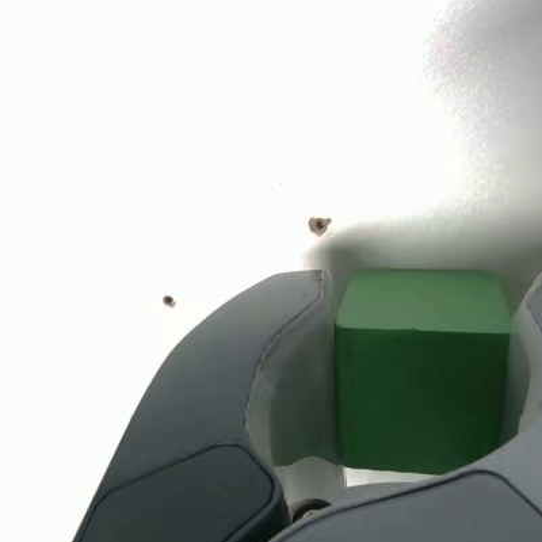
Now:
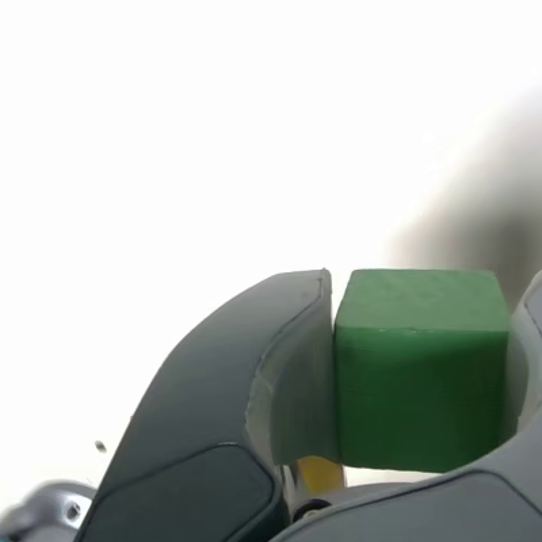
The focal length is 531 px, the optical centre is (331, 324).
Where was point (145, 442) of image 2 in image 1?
on the gripper
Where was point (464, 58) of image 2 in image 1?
out of view
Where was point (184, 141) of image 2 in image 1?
out of view
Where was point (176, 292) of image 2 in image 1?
out of view
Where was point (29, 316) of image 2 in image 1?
out of view
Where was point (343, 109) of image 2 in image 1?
out of view
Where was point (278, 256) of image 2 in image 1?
out of view
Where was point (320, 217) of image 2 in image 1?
out of view
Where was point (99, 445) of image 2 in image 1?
out of view
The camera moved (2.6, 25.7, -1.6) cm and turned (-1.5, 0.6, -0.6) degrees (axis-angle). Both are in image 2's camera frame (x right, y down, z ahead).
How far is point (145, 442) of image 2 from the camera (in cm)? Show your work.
In image 1: it moves with the camera, so can't triangulate
Estimated depth ≈ 7.7 cm
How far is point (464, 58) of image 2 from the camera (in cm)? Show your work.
In image 1: out of view, so can't triangulate
Estimated depth ≈ 23.5 cm
